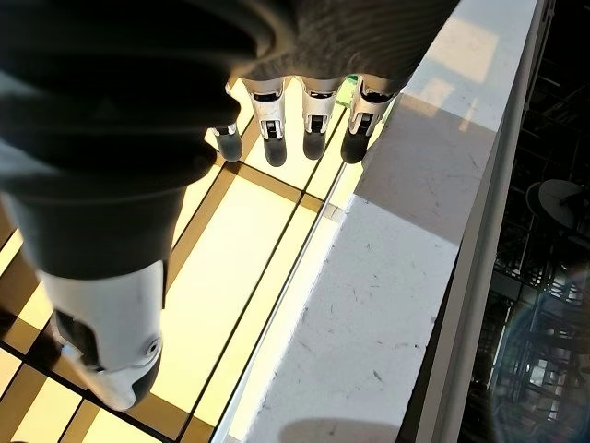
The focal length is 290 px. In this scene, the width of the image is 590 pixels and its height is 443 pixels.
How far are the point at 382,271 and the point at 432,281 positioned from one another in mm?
20

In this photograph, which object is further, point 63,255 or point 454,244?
point 454,244

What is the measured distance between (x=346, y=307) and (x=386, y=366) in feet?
0.083

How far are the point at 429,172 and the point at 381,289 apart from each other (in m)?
0.056

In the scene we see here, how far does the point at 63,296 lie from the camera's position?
7.0 centimetres

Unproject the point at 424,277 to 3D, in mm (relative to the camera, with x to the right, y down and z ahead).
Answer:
(57, 17, 116)

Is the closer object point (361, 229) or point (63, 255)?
point (63, 255)

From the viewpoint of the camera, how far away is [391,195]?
0.407 feet

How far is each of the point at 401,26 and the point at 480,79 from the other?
4.16 inches

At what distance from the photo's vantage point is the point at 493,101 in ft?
0.449

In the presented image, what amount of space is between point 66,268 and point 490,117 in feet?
0.563

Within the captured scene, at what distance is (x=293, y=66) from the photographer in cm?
7.9

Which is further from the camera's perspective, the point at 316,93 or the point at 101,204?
the point at 316,93

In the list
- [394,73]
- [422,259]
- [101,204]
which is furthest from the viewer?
[422,259]

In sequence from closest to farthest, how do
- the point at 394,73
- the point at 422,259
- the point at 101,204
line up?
the point at 101,204
the point at 394,73
the point at 422,259

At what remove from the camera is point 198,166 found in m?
0.064

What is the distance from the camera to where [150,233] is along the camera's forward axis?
0.066 metres

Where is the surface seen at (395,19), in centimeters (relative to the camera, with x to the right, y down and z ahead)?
(2.5, -4.7, 6.3)

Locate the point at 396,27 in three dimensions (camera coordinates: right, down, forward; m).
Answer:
(0.026, -0.046, 0.065)

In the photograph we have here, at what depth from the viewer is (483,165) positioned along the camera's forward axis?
129 millimetres

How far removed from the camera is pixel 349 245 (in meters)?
0.118

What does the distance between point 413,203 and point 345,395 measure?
3.16 inches

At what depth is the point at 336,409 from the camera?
0.340 ft
